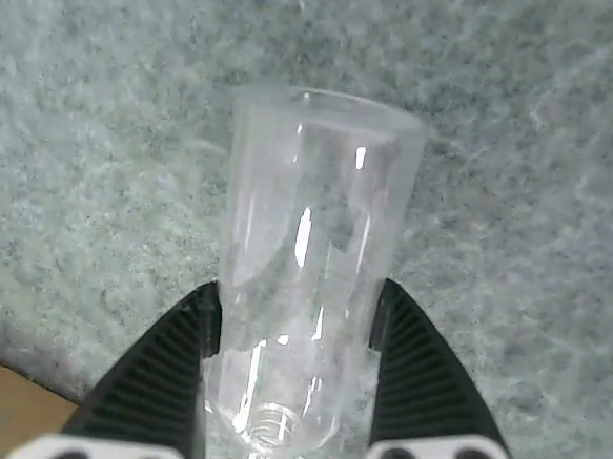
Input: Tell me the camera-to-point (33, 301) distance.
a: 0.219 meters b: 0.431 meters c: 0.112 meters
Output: a
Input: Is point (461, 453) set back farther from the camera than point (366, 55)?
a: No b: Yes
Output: a
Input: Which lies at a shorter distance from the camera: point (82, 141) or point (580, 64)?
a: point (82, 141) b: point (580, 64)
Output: b
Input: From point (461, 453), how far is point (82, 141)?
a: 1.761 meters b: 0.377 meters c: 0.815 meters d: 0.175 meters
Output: d
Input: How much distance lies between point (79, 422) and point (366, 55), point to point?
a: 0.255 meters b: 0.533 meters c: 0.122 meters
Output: c
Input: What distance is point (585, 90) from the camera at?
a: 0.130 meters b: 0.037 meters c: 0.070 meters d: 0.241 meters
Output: a
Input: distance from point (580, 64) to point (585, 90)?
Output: 0.007 meters
